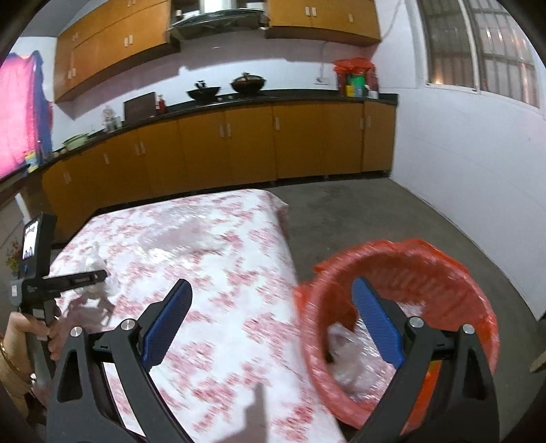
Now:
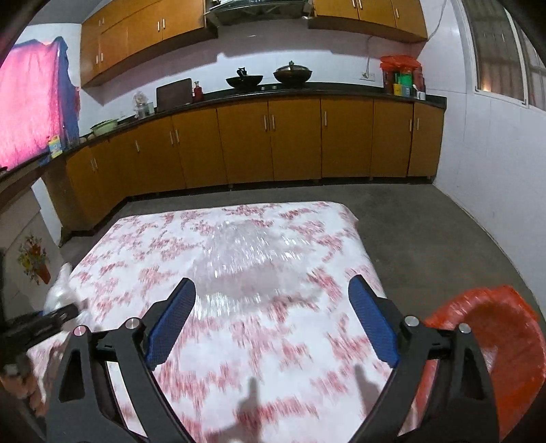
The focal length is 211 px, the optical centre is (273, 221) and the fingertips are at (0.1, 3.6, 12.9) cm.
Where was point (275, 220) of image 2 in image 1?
[207, 204]
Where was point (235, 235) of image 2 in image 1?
[173, 213]
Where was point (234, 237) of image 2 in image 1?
[172, 215]
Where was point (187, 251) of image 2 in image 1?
[143, 231]
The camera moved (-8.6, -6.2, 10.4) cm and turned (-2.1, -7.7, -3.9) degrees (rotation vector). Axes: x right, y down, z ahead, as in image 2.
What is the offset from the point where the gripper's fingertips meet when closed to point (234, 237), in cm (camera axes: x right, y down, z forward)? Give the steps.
In image 1: (172, 215)
Lens distortion: small
Without the rotation = (172, 215) rotated by (2.1, 7.7, 3.9) degrees = (206, 202)
Parallax in y = 202 − 237 = -35 px
Pixels from centre = 202 − 221 = -19 px
Depth = (focal length × move down − pixels from centre × move ahead) ÷ parallax = (211 × (-6.2) − (-19) × 10.4) ÷ (-35) = (-1308.2 − (-197.6)) ÷ (-35) = -1110.6 ÷ (-35) = 31.7 cm
Right of the camera = (x − centre x) × depth ÷ focal length = (234 − 273) × 31.7 ÷ 211 = -5.9 cm
Down from the camera = (y − centre y) × depth ÷ focal length = (237 − 221) × 31.7 ÷ 211 = 2.4 cm
From the fingertips = (right, down, depth) − fingertips = (-5.9, 2.4, 31.7) − (0.1, 3.6, 12.9) = (-6.0, -1.2, 18.8) cm
Between the fingers? no
